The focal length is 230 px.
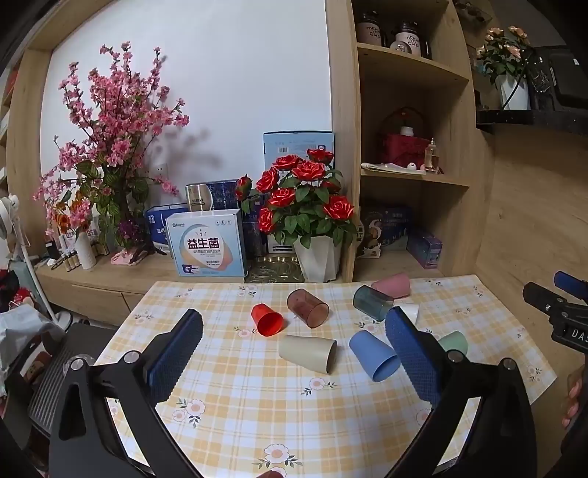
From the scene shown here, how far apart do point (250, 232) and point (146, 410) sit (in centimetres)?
86.6

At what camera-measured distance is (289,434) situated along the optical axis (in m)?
0.282

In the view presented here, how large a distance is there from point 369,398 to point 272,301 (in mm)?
386

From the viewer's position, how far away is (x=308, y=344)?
1.345ft

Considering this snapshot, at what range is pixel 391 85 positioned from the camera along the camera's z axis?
2.400 feet

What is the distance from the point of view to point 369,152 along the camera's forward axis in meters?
0.862

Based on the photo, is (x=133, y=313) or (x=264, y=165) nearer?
(x=133, y=313)

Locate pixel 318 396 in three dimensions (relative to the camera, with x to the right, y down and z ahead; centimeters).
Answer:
(5.0, 28.6, 35.6)

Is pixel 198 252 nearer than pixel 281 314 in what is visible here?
No

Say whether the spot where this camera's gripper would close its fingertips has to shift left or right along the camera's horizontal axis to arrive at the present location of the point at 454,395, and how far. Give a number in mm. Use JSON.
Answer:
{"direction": "right", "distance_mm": 53}

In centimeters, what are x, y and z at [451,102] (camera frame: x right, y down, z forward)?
(59.3, -52.8, 55.7)

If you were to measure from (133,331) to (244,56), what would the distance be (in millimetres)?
1132

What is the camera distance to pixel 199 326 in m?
0.103

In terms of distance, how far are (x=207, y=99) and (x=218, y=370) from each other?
102.9cm

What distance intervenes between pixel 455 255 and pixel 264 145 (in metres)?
0.848

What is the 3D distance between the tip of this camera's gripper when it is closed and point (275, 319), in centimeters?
43.2

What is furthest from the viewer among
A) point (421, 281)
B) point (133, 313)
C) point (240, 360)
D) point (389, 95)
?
point (389, 95)

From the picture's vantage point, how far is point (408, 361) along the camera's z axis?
83 millimetres

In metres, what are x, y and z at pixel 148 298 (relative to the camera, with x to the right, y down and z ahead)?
(-0.481, 0.180, 0.632)

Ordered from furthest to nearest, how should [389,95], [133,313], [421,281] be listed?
[389,95] > [421,281] > [133,313]

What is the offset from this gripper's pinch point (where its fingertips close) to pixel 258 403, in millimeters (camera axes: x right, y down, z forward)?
(-63, 261, 210)

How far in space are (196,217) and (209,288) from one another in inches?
9.68

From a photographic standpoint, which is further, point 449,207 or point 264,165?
point 264,165

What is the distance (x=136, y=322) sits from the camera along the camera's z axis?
518mm

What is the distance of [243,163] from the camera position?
37.10 inches

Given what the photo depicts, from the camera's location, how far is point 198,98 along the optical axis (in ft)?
2.655

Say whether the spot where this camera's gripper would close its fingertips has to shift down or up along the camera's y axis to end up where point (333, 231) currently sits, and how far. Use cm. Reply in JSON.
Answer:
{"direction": "up", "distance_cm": 6.9}
